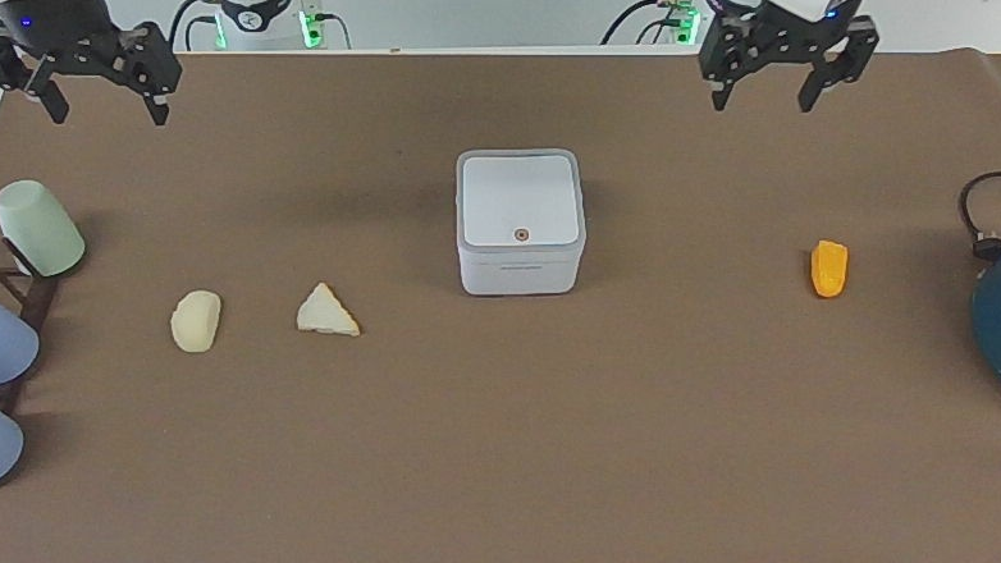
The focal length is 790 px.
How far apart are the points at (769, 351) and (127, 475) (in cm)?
74.7
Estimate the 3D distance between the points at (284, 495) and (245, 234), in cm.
35.2
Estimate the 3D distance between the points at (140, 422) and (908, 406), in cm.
88.1
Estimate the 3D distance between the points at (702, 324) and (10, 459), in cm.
79.1
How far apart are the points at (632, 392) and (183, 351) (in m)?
0.53
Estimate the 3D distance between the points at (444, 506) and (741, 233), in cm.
52.0
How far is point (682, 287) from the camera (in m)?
1.00
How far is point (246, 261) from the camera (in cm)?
101.4
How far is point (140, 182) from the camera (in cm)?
108.1
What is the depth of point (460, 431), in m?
0.89
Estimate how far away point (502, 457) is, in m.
0.87
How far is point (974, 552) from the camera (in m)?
0.82
